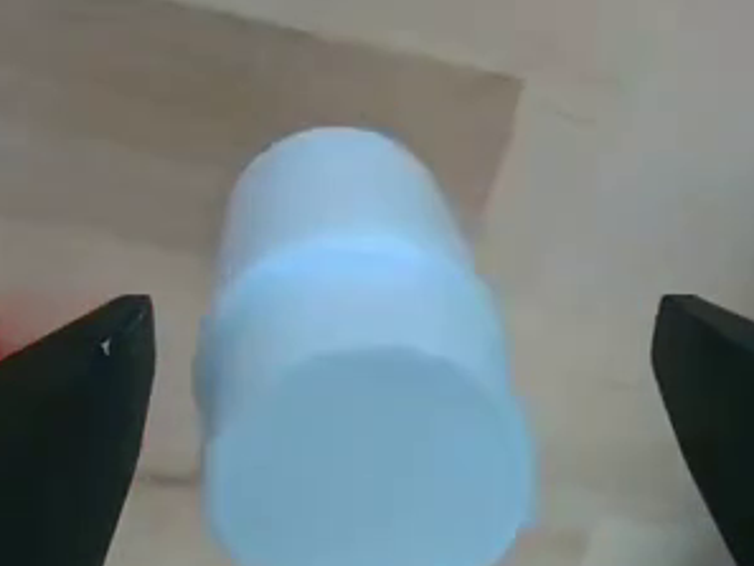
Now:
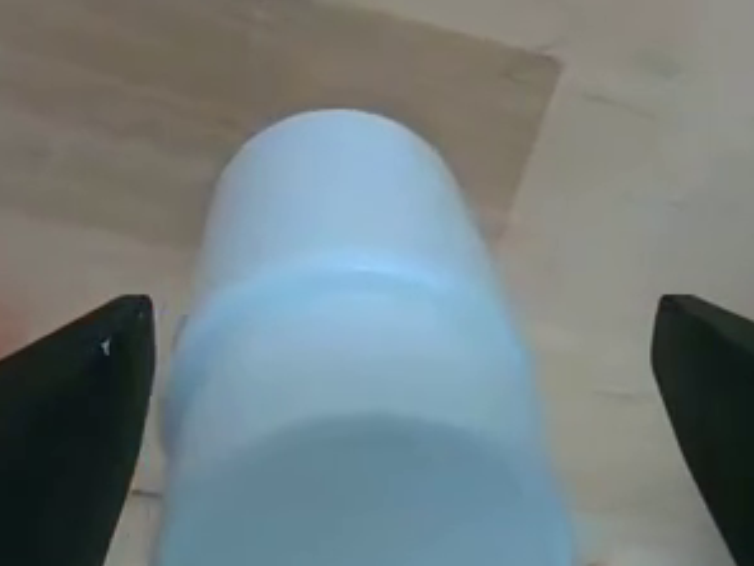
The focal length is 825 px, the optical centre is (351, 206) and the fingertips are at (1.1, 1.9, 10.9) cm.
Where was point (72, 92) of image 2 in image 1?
[105, 119]
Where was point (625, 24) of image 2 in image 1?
[577, 48]
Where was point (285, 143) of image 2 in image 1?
[290, 158]
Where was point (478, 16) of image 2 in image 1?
[450, 44]
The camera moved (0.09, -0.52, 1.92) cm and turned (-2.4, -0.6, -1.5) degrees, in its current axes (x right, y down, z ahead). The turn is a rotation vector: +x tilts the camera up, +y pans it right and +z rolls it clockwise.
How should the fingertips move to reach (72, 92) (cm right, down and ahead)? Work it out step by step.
Same point in image 1: (105, 119)
Lens distortion: small
Corrected for the turn = (105, 119) rotated by (2.4, 0.6, 1.5) degrees = (116, 78)
Parallax in x = 116 - 72 = 44 px
Pixels from centre = 116 - 351 = -235 px
Depth = (focal length * move right - pixels from centre * move ahead) / parallax = (825 * 0.09 - (-235) * 1.92) / 44 = (74.25 - (-451.2)) / 44 = 525.45 / 44 = 11.9 cm
Right of the camera = (x - centre x) * depth / focal length = (72 - 351) * 11.9 / 825 = -4.0 cm
Down from the camera = (y - centre y) * depth / focal length = (92 - 206) * 11.9 / 825 = -1.6 cm
Offset = (right, down, depth) - fingertips = (-4.0, -1.6, 11.9) - (1.1, 1.9, 10.9) = (-5.1, -3.5, 1.0) cm
Between the fingers? no
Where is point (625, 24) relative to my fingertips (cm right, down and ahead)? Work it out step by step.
Same point in image 1: (577, 48)
Lens distortion: small
Corrected for the turn = (577, 48) rotated by (2.4, 0.6, 1.5) degrees = (593, 18)
Parallax in x = 593 - 625 = -32 px
Pixels from centre = 593 - 351 = 242 px
Depth = (focal length * move right - pixels from centre * move ahead) / parallax = (825 * 0.09 - 242 * 1.92) / (-32) = (74.25 - 464.64) / (-32) = -390.39 / (-32) = 12.2 cm
Right of the camera = (x - centre x) * depth / focal length = (625 - 351) * 12.2 / 825 = 4.1 cm
Down from the camera = (y - centre y) * depth / focal length = (24 - 206) * 12.2 / 825 = -2.7 cm
Offset = (right, down, depth) - fingertips = (4.1, -2.7, 12.2) - (1.1, 1.9, 10.9) = (3.0, -4.6, 1.3) cm
Between the fingers? no
